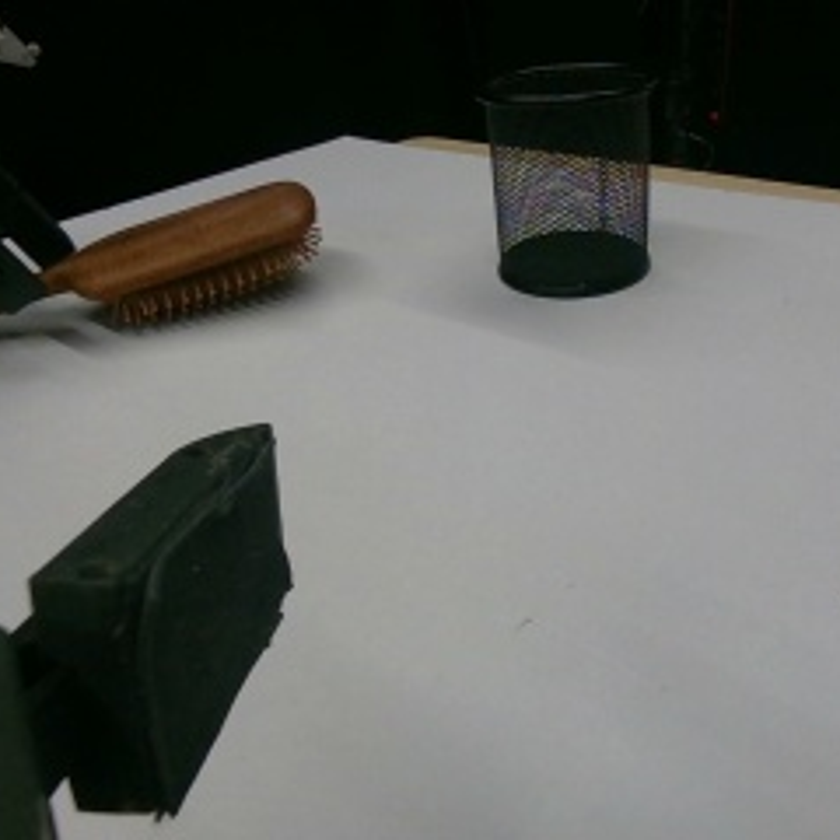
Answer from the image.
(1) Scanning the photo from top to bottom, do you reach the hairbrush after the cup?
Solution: yes
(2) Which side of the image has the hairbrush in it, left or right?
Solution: left
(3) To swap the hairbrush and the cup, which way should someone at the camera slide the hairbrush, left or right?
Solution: right
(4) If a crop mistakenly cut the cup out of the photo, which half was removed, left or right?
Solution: right
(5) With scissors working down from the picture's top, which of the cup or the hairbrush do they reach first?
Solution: the cup
